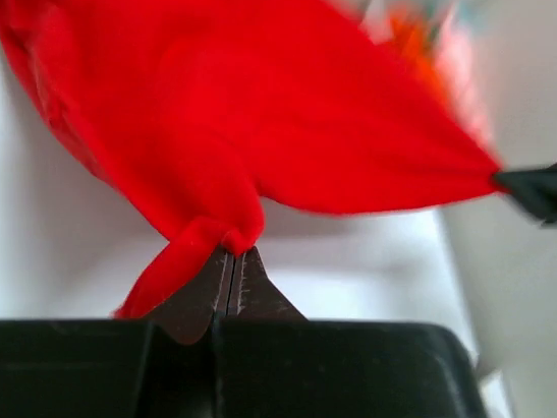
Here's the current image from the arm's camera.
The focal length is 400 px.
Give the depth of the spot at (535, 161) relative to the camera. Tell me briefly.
Its depth is about 77.7 cm.
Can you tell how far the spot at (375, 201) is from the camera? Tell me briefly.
About 43.7 cm from the camera.
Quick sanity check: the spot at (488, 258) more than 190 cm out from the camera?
No.
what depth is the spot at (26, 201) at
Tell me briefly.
The camera is 36.6 cm from the spot at (26, 201).
